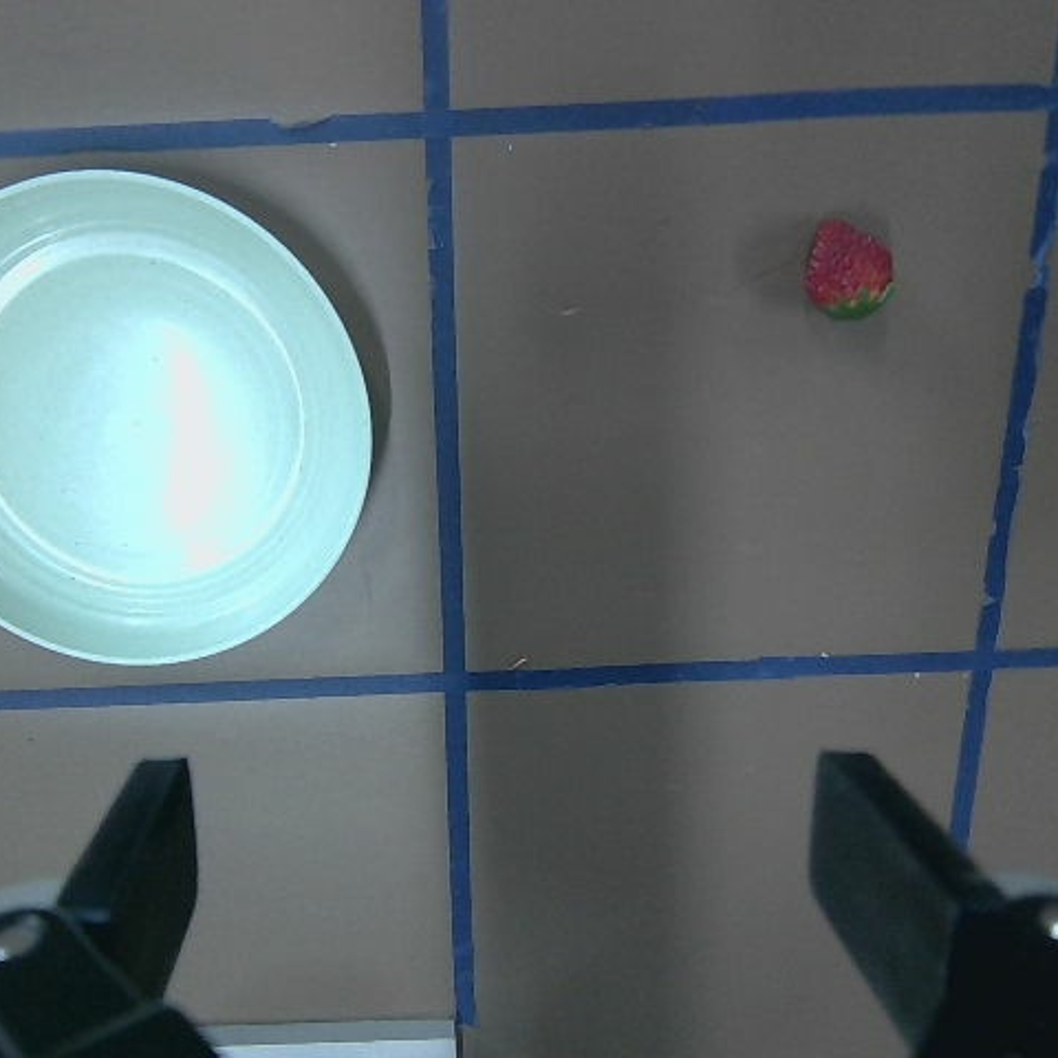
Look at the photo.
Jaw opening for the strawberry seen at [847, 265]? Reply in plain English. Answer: Somewhere near 1.3in.
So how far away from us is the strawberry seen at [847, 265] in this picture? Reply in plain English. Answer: About 15.3in.
